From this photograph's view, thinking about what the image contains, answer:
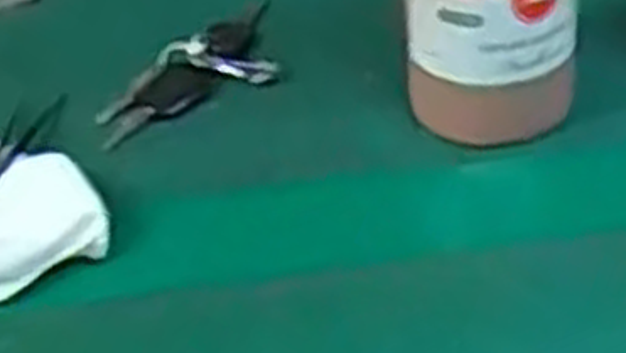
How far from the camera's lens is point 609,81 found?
724mm

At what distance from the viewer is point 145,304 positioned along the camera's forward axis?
2.042 feet

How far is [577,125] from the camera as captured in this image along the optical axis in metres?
0.71

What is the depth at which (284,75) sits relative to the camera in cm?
76.1

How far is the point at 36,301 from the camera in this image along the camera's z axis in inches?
24.69

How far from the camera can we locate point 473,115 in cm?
69.8

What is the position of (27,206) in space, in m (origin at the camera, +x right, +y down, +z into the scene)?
(-0.135, 0.014, 0.660)

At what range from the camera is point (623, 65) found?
0.73 m

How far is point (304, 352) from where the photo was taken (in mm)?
574

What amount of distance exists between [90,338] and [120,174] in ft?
0.37

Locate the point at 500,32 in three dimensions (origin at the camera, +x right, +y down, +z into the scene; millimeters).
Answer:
(92, -71, 648)

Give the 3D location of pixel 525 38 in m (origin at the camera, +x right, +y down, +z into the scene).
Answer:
(0.105, -0.069, 0.649)

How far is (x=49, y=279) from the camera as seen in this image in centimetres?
63.2
